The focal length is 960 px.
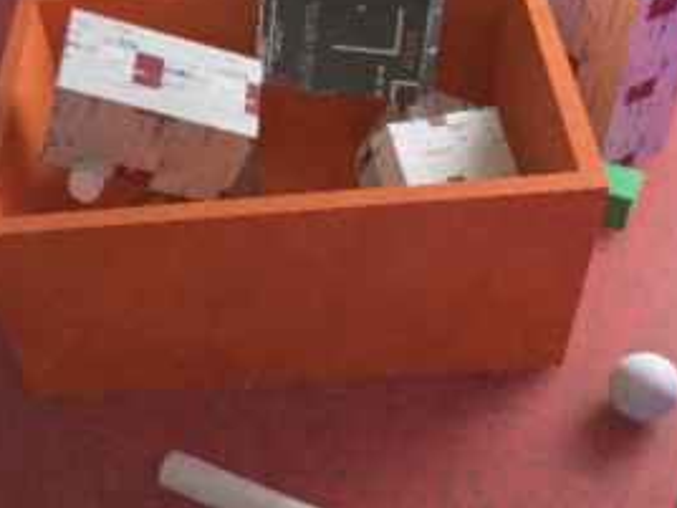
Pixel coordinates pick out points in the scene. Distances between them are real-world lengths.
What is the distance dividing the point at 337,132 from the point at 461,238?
0.280m

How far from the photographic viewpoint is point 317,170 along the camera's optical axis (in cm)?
83.4

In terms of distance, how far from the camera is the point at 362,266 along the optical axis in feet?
1.973

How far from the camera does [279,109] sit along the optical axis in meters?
0.819

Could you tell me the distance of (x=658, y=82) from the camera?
0.768m

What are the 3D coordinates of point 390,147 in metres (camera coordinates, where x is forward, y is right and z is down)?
(0.634, 0.032, -0.067)

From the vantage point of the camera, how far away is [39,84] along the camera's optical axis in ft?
2.357

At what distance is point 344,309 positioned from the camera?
630mm

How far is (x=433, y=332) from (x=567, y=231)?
115mm

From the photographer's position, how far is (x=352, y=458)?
2.105 feet

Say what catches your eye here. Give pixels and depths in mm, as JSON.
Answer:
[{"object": "ball", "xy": [645, 387], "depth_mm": 629}, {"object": "box", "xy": [349, 36], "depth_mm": 689}]

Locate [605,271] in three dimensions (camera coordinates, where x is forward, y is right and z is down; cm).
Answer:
(75.0, 19.8, 1.5)

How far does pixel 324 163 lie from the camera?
840 mm
